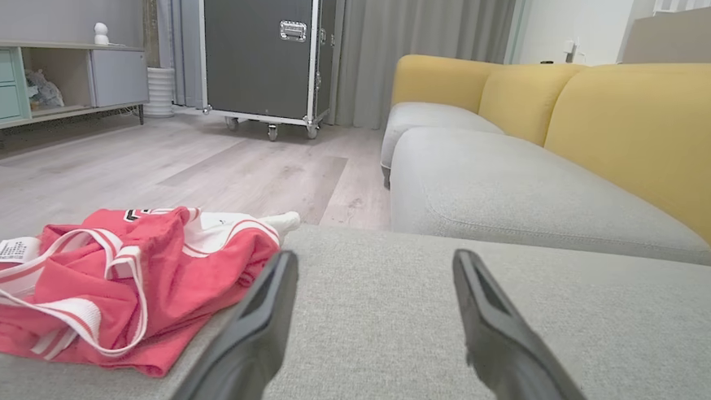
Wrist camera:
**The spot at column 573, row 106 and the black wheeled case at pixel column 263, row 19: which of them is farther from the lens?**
The black wheeled case at pixel column 263, row 19 is more distant.

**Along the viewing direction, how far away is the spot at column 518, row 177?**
Maybe 0.91 meters.

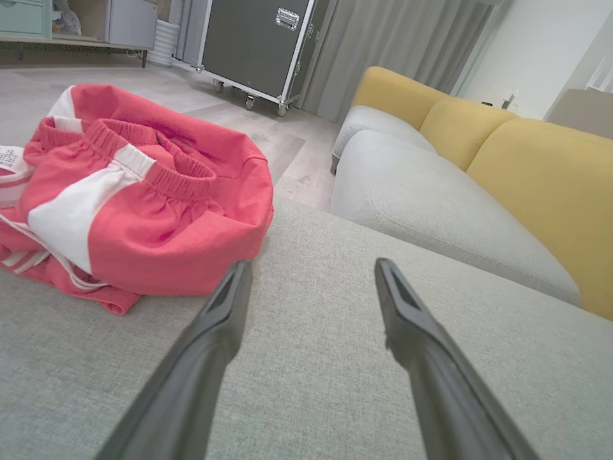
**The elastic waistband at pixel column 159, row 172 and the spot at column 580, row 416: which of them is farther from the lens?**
The spot at column 580, row 416 is more distant.

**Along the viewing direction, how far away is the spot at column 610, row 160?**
Maybe 0.83 meters.

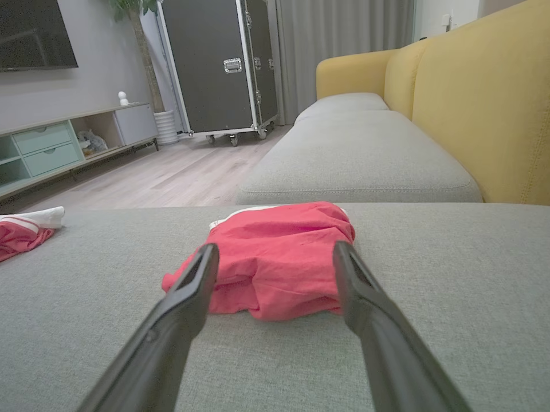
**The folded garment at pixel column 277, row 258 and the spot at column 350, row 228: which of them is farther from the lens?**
The spot at column 350, row 228 is more distant.

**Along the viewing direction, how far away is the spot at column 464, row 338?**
Maybe 0.21 meters.

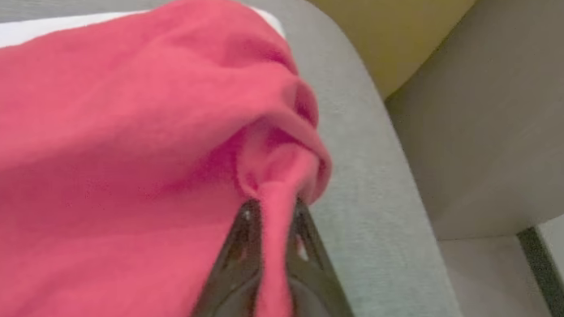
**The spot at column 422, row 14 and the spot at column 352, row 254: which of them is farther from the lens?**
The spot at column 422, row 14 is more distant.

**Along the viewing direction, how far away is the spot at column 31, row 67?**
Maybe 0.16 meters.

